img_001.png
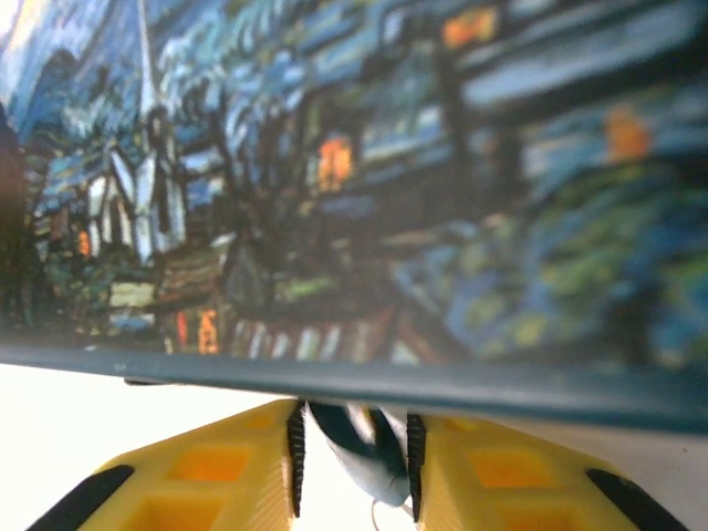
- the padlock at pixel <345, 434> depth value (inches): 3.2
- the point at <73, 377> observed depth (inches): 9.2
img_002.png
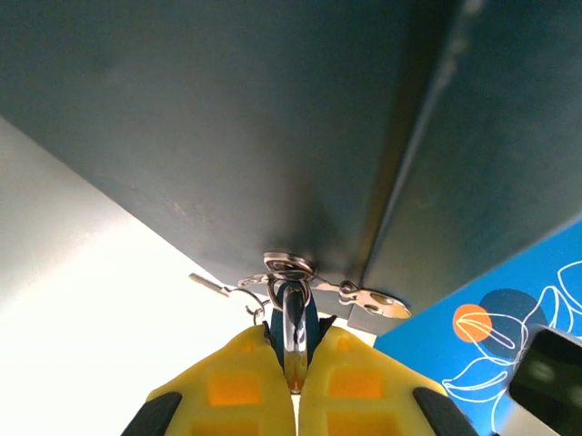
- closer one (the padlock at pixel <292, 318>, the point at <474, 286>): padlock at pixel <292, 318>
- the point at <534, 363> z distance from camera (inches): 7.1
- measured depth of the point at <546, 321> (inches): 22.0
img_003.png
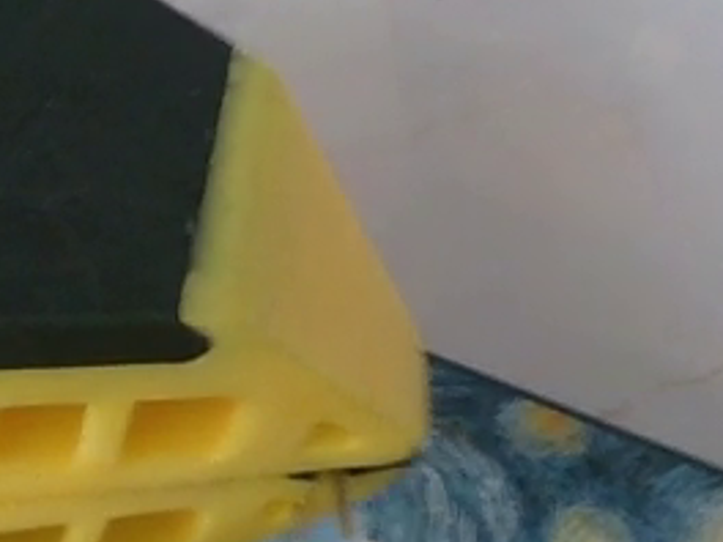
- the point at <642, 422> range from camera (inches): 11.5
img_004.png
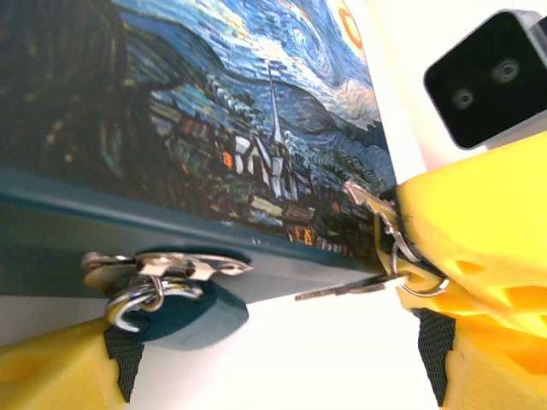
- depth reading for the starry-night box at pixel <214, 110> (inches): 2.3
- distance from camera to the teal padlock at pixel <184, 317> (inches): 2.9
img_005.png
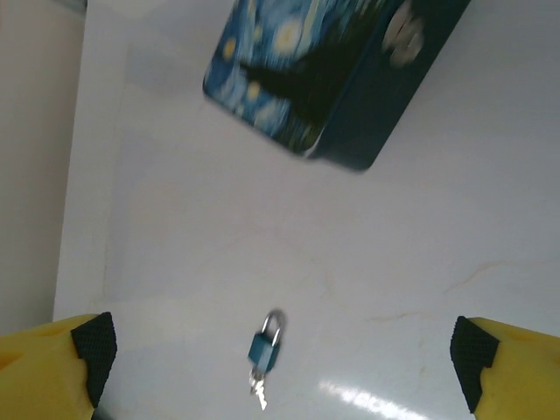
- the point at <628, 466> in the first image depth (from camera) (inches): 3.2
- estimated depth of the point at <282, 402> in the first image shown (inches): 3.4
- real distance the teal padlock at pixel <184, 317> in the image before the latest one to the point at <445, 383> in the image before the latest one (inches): 2.6
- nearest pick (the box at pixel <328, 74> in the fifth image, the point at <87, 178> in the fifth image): box at pixel <328, 74> in the fifth image
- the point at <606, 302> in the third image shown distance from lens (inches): 12.4
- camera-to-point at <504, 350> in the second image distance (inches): 22.3
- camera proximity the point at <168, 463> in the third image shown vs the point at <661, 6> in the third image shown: point at <168, 463> in the third image shown
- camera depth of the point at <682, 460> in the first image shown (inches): 3.0
